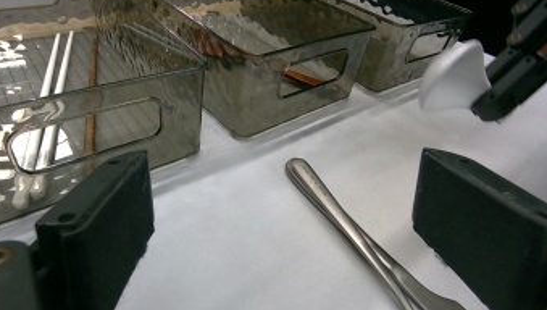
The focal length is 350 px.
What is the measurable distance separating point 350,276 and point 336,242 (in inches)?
0.94

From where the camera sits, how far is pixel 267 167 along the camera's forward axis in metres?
0.272

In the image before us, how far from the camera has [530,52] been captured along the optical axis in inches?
8.68

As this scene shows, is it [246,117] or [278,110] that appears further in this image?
[278,110]

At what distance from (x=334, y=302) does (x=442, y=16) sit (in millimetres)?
384

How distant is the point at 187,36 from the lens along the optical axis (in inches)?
11.27

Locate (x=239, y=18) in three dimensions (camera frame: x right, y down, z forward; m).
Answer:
(-0.048, -0.190, 0.479)

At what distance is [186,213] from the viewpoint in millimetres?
226

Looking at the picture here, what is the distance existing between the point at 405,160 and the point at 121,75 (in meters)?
0.275

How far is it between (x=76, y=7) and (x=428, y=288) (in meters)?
0.429

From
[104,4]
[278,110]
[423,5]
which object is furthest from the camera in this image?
[423,5]

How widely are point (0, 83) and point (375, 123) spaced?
34.2cm

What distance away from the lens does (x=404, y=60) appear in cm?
37.5

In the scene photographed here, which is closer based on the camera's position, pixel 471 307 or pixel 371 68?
pixel 471 307

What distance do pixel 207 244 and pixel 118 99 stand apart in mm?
100

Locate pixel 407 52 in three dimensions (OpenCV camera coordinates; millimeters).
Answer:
(140, -108, 370)

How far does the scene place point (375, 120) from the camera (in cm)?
34.8

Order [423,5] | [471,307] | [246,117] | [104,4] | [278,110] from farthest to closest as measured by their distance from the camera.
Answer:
1. [423,5]
2. [104,4]
3. [278,110]
4. [246,117]
5. [471,307]

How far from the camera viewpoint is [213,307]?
184 millimetres

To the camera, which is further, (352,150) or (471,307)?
(352,150)

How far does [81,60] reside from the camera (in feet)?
1.116

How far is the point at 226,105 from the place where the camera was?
11.11 inches

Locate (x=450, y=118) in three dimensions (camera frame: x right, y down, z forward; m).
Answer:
(0.186, -0.038, 0.374)
